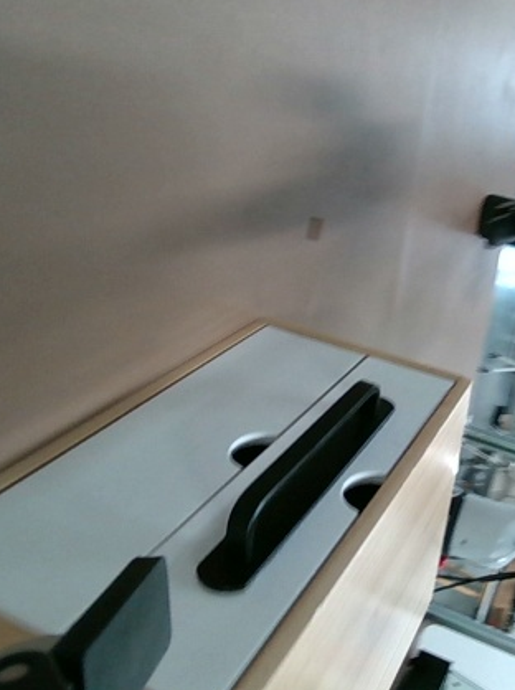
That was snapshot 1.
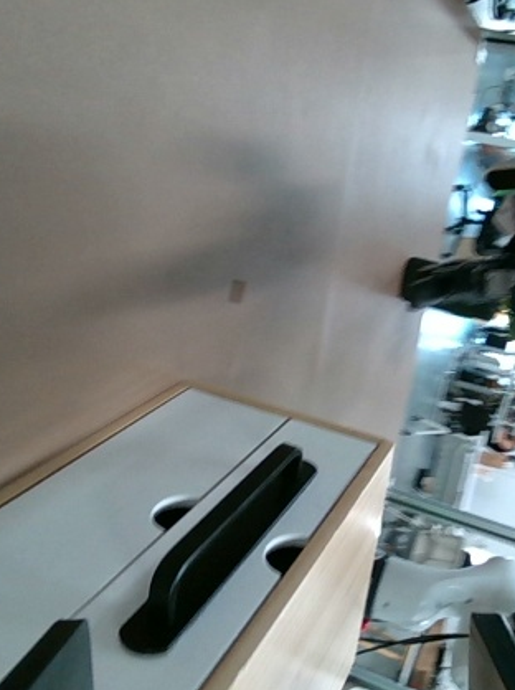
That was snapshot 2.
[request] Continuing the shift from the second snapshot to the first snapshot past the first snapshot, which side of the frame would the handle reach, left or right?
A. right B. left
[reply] A
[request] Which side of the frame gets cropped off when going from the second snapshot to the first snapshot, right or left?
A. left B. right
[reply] B
